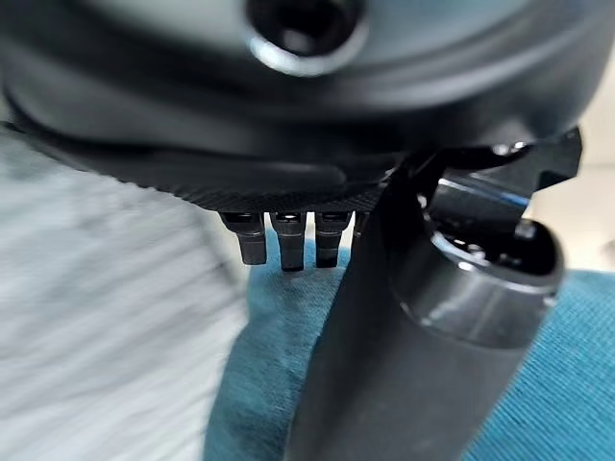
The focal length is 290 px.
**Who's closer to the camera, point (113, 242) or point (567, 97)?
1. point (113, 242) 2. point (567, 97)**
2

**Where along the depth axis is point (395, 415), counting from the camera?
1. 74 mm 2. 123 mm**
1

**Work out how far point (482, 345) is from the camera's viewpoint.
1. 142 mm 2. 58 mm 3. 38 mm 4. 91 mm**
2

